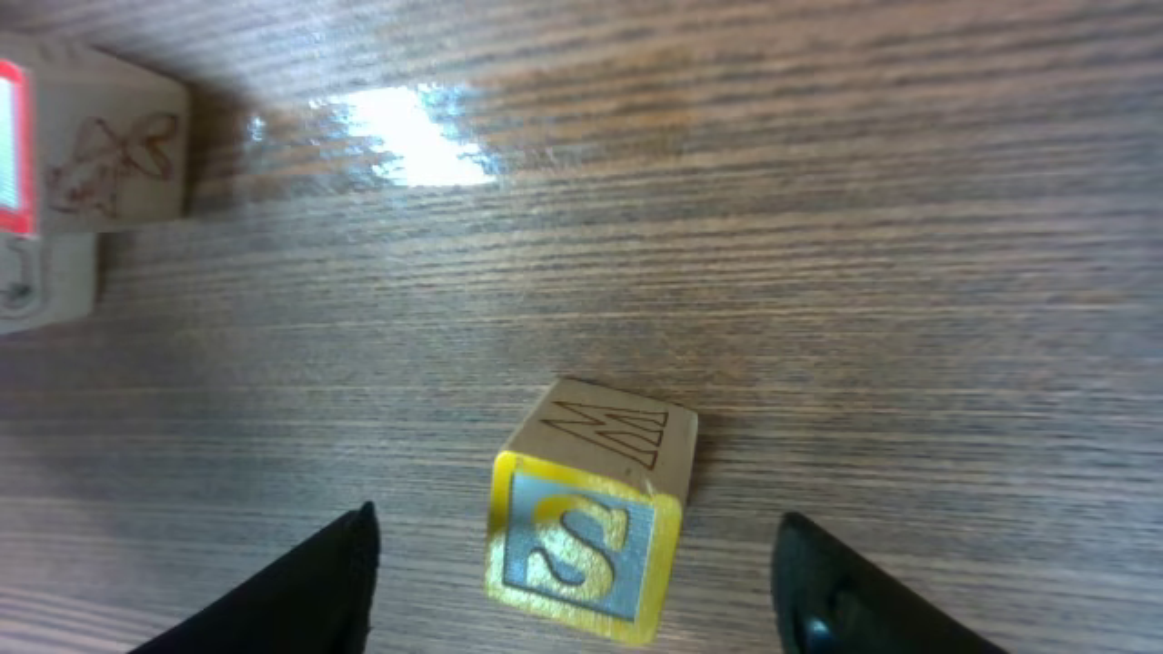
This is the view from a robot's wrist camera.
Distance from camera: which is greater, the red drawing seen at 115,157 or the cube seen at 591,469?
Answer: The red drawing
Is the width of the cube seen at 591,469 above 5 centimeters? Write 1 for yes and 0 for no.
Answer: 0
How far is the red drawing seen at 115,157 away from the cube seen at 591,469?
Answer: 107 millimeters
